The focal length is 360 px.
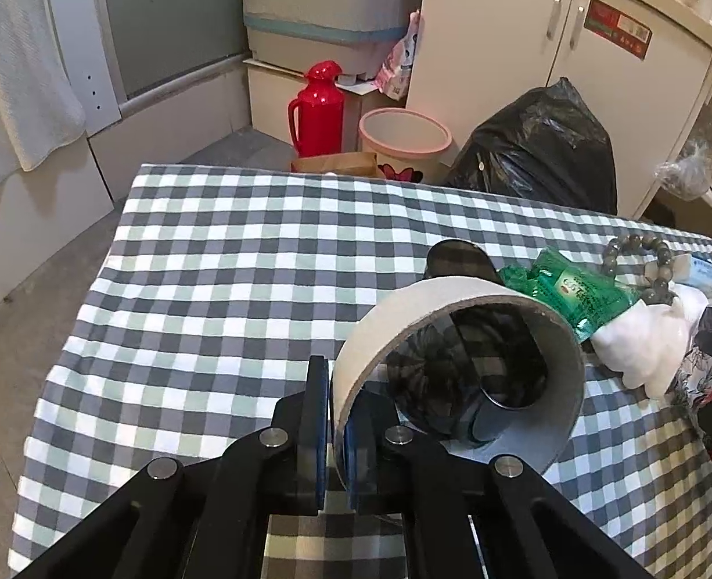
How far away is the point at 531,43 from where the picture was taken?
1.902ft

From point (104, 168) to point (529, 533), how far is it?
3.791ft

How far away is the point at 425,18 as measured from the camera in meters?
0.681

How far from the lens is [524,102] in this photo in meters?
0.620

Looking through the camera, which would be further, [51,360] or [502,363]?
[51,360]

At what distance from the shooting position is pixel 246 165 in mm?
1058

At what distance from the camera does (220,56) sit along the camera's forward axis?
92.1 centimetres

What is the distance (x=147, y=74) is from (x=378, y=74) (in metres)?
0.673

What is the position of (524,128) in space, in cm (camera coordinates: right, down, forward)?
(35.5, -32.7, 63.2)

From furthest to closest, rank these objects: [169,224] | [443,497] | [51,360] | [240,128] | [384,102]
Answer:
[240,128], [384,102], [51,360], [169,224], [443,497]

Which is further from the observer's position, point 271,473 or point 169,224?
point 169,224

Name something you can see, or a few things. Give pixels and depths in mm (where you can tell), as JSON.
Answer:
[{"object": "pink bin", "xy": [405, 133], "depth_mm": 890}, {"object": "cream cabinet", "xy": [576, 52], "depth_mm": 527}, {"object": "checked tablecloth", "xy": [228, 285], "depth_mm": 167}, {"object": "black bin bag", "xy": [536, 145], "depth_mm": 627}, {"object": "white cardboard ring", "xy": [391, 325]}, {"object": "red flask", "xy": [318, 110], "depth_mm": 786}]

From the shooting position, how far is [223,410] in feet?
0.433

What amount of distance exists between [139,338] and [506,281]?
0.580 feet

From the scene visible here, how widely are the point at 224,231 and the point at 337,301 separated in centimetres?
7.4

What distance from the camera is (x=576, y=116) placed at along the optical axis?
0.559 m

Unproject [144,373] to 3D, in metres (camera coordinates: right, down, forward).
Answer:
(-0.091, 0.038, 0.134)

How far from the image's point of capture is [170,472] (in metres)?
0.062
